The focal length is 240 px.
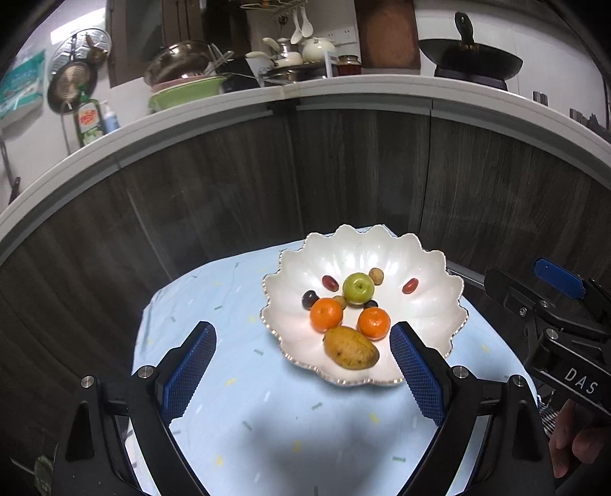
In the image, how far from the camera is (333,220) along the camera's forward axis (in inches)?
26.49

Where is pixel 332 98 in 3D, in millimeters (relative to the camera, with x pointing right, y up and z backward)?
(69, 368, -445)

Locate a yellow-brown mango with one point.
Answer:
(350,352)

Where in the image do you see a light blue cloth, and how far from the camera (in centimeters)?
(237, 343), 32.9 centimeters

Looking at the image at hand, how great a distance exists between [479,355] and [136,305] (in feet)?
2.224

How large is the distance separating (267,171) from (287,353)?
1.643ft

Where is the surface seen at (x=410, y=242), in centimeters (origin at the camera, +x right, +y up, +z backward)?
(18.4, 2.7, -37.2)

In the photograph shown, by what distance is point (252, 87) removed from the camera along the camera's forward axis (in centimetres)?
83.4

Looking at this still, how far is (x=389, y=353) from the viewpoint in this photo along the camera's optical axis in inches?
11.03

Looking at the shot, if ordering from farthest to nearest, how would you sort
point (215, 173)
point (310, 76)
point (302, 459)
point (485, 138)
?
point (310, 76)
point (215, 173)
point (485, 138)
point (302, 459)

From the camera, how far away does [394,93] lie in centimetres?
33.6

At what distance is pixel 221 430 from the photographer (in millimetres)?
223

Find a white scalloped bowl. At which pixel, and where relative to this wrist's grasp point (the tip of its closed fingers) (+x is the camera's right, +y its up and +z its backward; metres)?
[420,305], offset (0.184, -0.039, -0.197)

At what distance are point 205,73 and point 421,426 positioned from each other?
1036 mm

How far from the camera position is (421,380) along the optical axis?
7.4 cm

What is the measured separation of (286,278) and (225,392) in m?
0.194

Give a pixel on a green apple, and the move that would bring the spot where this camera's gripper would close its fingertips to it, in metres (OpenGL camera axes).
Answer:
[358, 288], offset (0.080, -0.008, -0.199)

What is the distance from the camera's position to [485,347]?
0.819 feet

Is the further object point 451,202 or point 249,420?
point 451,202

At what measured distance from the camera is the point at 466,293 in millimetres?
468

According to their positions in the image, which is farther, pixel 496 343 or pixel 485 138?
pixel 485 138

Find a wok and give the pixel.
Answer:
(472, 61)
